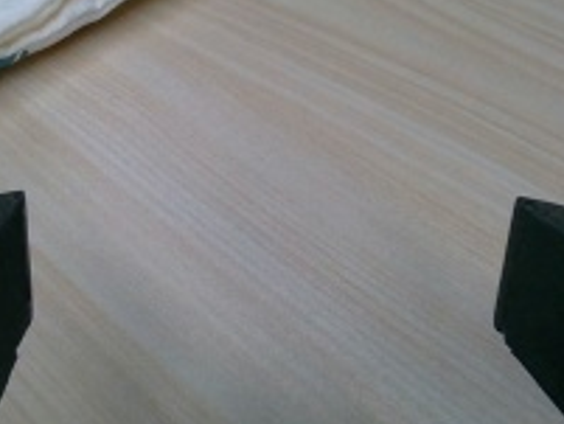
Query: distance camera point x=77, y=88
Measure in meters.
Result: 0.182 m
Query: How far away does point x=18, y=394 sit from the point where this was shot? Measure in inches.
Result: 5.1 in
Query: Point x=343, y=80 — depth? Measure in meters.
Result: 0.192 m
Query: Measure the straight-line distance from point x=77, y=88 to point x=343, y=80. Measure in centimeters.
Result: 8.3 cm
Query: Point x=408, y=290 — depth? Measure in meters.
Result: 0.152 m
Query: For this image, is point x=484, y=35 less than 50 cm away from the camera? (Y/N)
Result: Y
